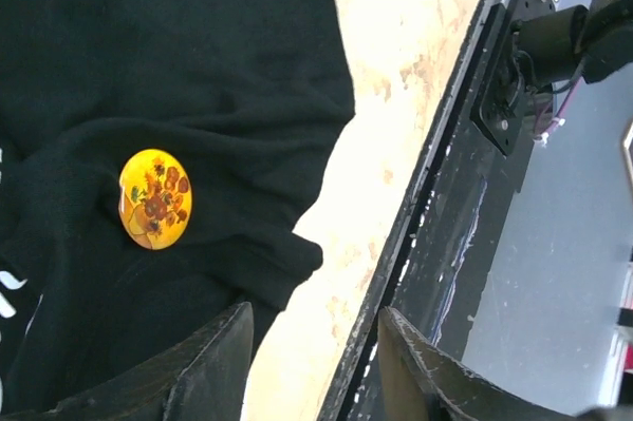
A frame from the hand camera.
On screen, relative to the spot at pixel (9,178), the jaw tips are lower.
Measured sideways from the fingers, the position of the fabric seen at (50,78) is 10.2 cm left.
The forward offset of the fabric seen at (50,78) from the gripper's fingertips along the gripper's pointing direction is 7.9 cm.
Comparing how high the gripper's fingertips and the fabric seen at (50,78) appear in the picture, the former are lower.
